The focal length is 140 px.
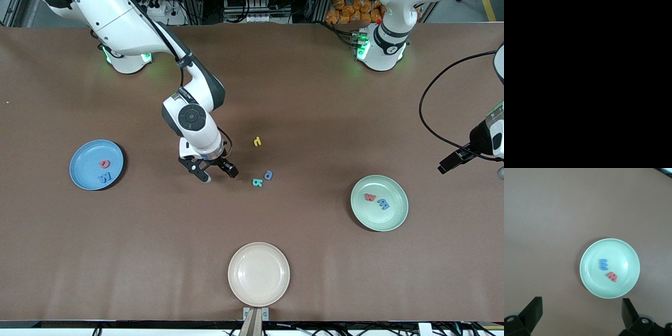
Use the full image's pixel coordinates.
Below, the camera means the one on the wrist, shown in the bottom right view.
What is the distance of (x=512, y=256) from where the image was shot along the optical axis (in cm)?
45.5

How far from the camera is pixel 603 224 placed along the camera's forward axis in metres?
0.47

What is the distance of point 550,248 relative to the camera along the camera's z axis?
460 millimetres

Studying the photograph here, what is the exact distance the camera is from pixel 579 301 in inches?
18.60

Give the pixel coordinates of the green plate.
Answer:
[593, 255]

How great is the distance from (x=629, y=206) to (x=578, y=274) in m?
0.29

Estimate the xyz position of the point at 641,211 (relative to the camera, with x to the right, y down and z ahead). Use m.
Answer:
(0.188, -0.142, 0.469)

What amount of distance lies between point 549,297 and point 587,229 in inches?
10.53

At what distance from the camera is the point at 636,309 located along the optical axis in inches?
19.03

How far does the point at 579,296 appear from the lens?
47.2cm

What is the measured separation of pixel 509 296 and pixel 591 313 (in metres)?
0.29

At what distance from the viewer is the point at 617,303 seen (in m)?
0.48

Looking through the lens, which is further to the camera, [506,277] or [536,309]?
[506,277]

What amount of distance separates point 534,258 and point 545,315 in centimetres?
20.4

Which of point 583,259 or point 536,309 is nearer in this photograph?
point 536,309

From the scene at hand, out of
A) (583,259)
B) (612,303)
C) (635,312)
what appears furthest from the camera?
(612,303)

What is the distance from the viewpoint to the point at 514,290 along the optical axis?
0.46m

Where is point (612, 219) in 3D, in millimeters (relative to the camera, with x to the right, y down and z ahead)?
(86, -110, 466)
